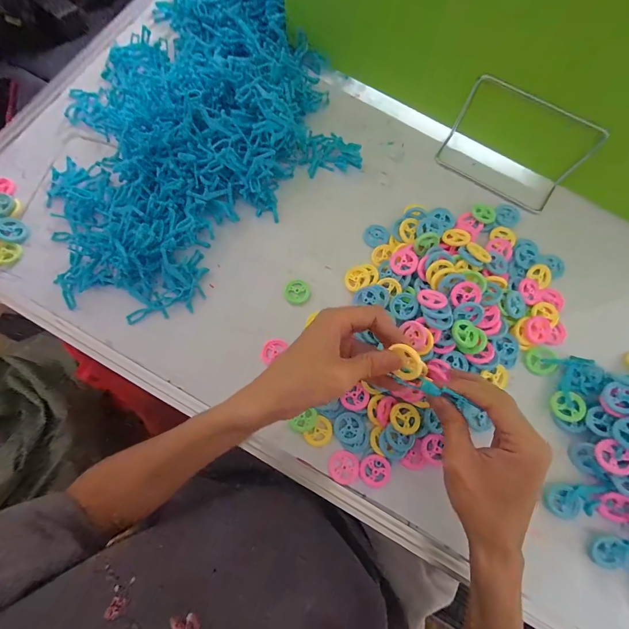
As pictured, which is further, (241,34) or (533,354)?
(241,34)

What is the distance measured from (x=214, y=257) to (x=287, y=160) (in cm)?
15.1

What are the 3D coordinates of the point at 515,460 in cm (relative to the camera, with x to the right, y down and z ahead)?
(13.6, 9.9, 21.8)

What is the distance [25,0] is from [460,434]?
1202 millimetres

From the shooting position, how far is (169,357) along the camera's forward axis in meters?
0.385

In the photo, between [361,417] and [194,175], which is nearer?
[361,417]

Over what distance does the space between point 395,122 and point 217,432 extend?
1.436 feet

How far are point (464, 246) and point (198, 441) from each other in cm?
32.6

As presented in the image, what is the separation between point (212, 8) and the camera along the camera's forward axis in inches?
17.15

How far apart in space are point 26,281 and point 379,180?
17.32 inches

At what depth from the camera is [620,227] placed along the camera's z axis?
0.406 meters

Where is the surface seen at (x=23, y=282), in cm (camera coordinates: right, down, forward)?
(-33.5, -3.7, 37.0)

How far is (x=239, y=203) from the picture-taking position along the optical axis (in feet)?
1.263

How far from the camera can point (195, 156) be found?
14.32 inches

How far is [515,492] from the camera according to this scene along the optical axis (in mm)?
217

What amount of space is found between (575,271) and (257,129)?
0.456m

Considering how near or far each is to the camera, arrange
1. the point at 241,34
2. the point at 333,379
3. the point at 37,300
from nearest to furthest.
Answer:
the point at 333,379 < the point at 37,300 < the point at 241,34

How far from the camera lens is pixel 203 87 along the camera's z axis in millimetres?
387

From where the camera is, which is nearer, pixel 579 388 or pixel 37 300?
pixel 579 388

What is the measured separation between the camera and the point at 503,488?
0.219m

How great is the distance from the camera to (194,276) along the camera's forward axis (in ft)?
1.188

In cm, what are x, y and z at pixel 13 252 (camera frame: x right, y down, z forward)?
(-35.0, -7.3, 37.4)

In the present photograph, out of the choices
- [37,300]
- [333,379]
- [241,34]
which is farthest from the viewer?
[241,34]
